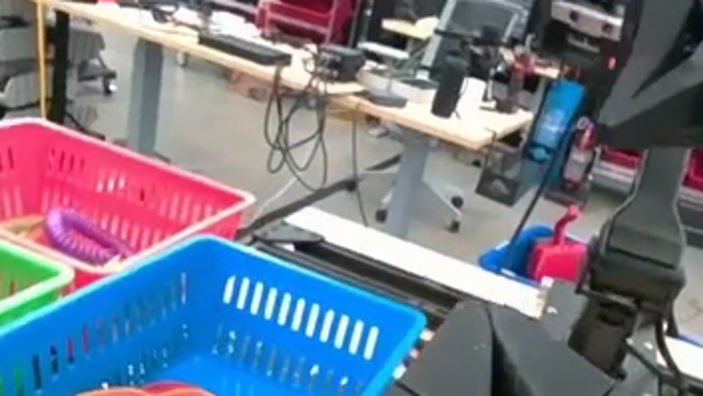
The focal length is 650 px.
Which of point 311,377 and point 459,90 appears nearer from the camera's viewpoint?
point 311,377

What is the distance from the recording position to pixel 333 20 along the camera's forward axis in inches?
179.90

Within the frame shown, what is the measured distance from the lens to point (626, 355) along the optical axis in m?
0.60

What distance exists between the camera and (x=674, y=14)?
0.27m

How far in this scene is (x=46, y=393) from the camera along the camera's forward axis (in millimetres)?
229

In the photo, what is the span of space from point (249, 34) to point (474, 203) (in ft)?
5.31

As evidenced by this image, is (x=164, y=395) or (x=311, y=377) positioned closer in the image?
(x=164, y=395)

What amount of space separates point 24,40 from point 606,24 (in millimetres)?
2775

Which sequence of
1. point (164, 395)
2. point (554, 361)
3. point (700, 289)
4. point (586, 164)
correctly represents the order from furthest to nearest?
point (586, 164) > point (700, 289) > point (164, 395) > point (554, 361)

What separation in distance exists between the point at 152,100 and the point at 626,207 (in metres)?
2.50

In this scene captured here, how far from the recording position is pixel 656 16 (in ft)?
0.88

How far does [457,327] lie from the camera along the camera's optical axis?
91 millimetres

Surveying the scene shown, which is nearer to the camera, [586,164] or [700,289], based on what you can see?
[700,289]

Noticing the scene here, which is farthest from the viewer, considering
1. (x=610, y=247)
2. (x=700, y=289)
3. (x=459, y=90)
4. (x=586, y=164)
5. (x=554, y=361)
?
(x=586, y=164)

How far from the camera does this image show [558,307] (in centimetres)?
68.7

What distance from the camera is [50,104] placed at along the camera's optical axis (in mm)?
2724

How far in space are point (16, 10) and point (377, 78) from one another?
57.39 inches

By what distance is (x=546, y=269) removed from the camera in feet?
6.86

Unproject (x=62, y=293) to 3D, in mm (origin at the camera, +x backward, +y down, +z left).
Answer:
(-248, 35, 105)

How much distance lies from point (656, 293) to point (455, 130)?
1333 mm

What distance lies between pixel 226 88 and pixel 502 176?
2.85 meters

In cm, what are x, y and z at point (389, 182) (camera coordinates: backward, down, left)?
(-345.5, -8.2, -21.1)

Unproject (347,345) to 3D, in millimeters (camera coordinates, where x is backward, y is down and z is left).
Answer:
(-280, 64, 1)
